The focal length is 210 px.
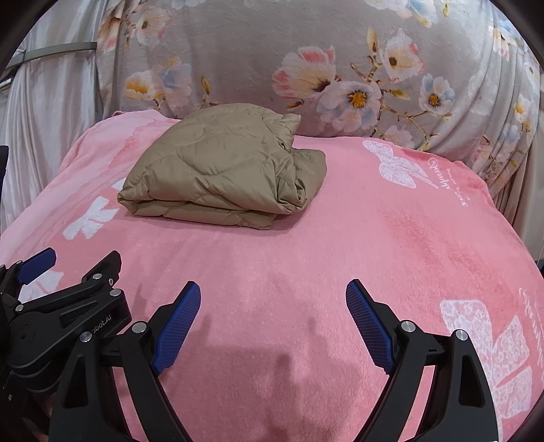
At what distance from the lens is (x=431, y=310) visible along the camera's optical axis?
17.3 cm

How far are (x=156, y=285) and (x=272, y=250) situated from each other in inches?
5.32

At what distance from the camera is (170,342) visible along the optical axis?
0.071m

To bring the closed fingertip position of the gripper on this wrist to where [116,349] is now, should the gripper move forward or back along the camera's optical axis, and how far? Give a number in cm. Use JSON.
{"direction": "back", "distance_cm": 7.5}

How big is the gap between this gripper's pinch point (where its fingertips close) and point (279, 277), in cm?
8.3

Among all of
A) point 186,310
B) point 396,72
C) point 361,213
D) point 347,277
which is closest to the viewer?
point 186,310

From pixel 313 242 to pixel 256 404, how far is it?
19.0 cm

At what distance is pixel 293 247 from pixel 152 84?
73.8 centimetres

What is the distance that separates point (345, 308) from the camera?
18.4 cm

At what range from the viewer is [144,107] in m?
0.574

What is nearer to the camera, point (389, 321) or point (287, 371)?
point (389, 321)

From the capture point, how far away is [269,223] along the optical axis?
0.267 meters

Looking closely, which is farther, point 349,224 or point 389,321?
point 349,224

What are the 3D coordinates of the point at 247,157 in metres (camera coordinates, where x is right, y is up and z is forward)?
(-0.032, 0.088, 0.253)

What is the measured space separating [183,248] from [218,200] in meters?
0.070

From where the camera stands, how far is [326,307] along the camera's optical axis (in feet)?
0.605

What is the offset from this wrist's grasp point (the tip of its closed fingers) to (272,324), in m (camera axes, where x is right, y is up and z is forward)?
(-0.002, -0.047, 0.040)

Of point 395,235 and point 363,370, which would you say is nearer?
point 363,370

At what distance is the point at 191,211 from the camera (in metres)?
0.253

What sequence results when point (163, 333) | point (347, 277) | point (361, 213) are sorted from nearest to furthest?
point (163, 333), point (347, 277), point (361, 213)

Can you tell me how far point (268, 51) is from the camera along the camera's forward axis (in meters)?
0.421

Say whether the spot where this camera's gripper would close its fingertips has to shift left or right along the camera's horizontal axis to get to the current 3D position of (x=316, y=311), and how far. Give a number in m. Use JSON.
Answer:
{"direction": "right", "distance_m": 0.039}

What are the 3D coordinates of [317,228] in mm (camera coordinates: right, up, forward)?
(59, -1, 277)

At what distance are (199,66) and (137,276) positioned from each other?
2.037ft

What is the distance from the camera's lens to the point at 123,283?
183 millimetres

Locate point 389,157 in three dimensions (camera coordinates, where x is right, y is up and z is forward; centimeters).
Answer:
(35.8, 21.9, 55.4)

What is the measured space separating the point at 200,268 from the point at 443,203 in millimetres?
527
